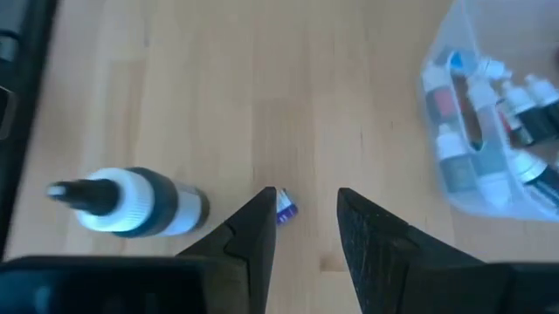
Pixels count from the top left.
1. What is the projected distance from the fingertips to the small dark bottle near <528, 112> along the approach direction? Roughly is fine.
Around 4 in
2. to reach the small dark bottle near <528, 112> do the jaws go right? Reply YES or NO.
YES
